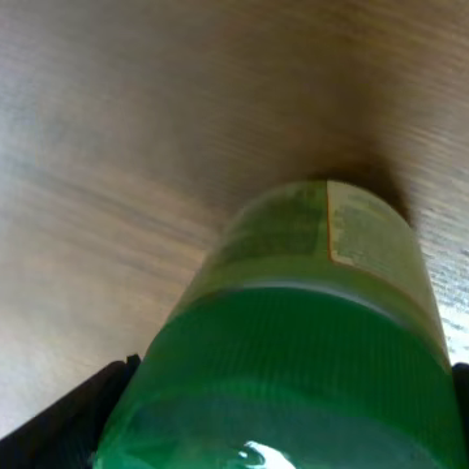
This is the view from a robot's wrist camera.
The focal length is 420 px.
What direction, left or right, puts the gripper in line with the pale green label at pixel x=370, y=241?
right

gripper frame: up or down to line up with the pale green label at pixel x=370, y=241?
up

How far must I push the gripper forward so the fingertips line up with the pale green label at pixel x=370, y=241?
approximately 0.7 inches

